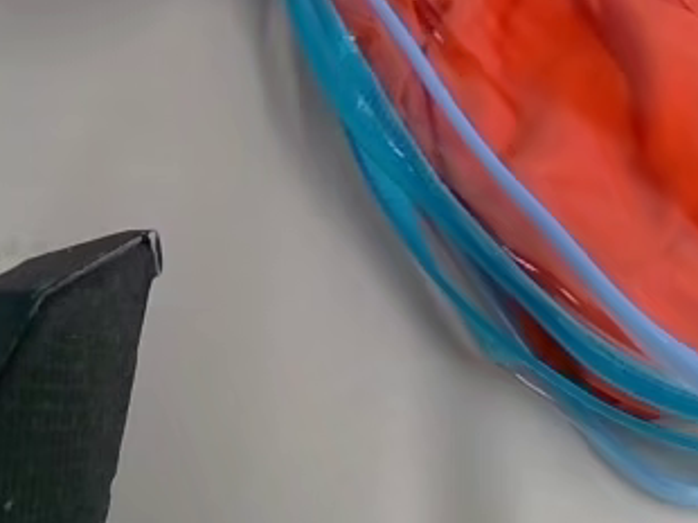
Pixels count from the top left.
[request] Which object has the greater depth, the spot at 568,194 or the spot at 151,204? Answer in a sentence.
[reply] For the spot at 568,194 versus the spot at 151,204, the deeper object is the spot at 151,204.
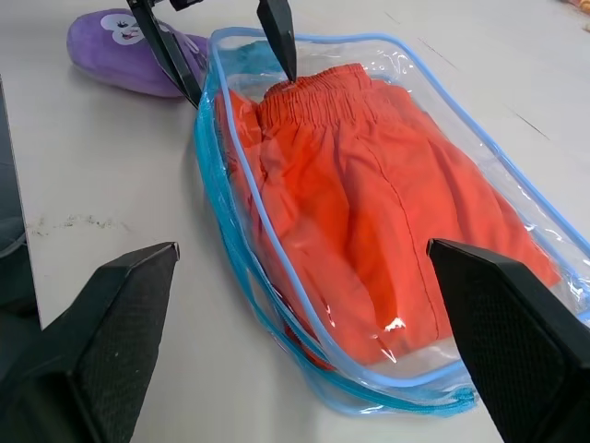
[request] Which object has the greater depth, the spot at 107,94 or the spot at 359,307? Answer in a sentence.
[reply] For the spot at 107,94 versus the spot at 359,307, the deeper object is the spot at 107,94.
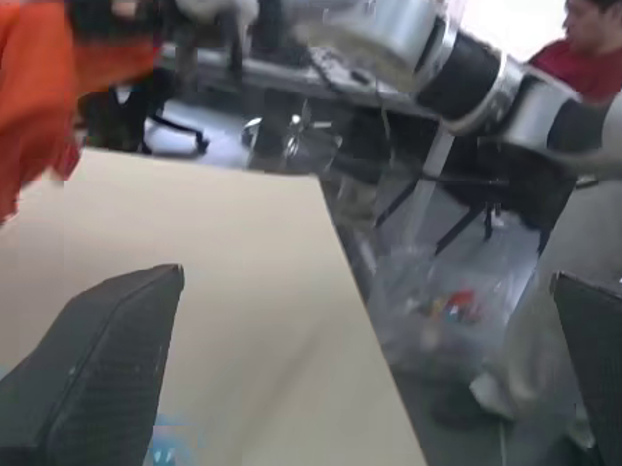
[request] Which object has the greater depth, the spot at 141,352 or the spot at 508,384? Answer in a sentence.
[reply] For the spot at 141,352 versus the spot at 508,384, the deeper object is the spot at 508,384.
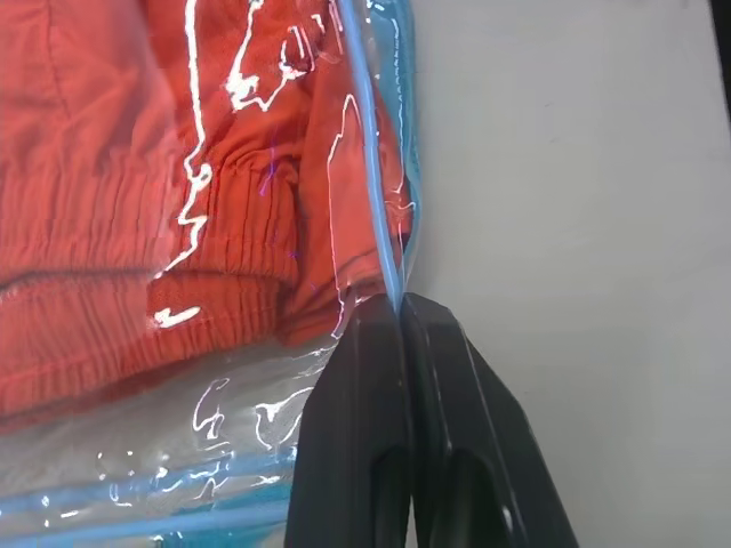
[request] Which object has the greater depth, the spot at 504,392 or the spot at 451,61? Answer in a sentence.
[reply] For the spot at 504,392 versus the spot at 451,61, the deeper object is the spot at 451,61.
